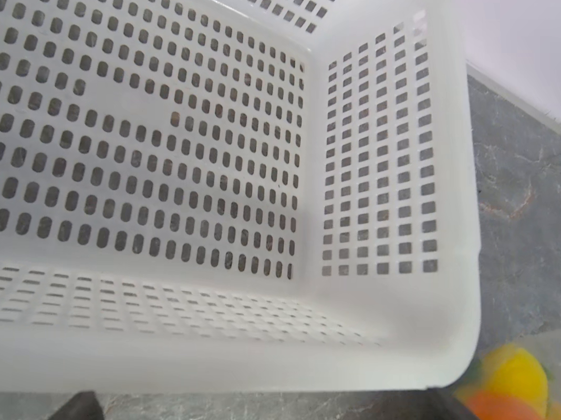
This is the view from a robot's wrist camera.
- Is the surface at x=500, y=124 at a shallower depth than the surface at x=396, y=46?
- No.
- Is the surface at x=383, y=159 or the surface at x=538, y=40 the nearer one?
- The surface at x=383, y=159.
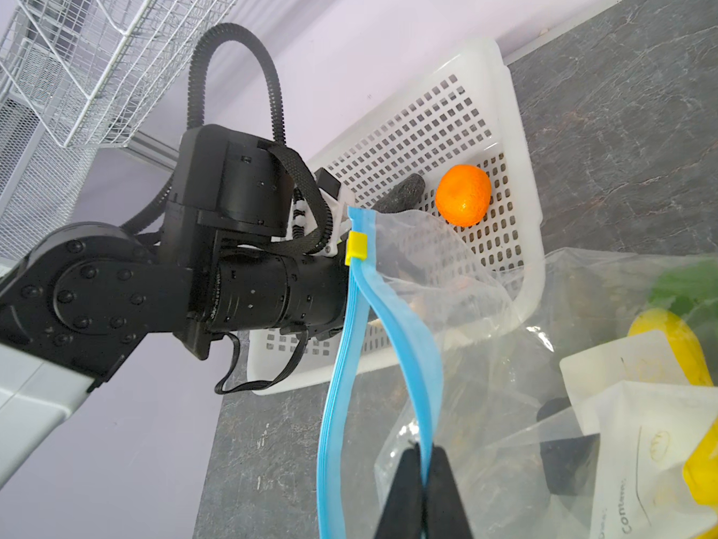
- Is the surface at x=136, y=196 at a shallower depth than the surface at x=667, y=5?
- No.
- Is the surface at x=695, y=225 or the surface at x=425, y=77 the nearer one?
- The surface at x=695, y=225.
